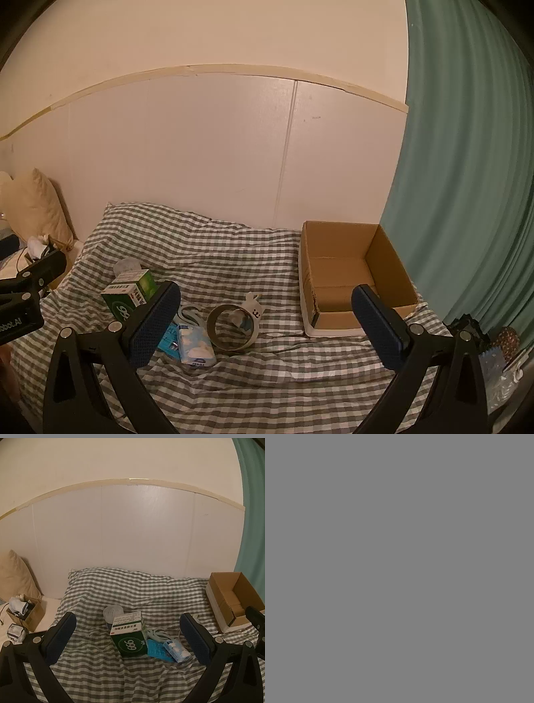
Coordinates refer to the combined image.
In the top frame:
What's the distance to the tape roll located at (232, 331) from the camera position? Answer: Roughly 12.2 in.
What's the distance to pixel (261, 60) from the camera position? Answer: Roughly 14.7 in.
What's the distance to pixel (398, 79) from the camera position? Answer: Roughly 14.0 in.
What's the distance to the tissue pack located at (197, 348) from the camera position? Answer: Roughly 9.6 in.
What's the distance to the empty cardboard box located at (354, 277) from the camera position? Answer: Roughly 16.0 in.
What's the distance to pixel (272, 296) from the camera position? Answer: Roughly 15.2 in.
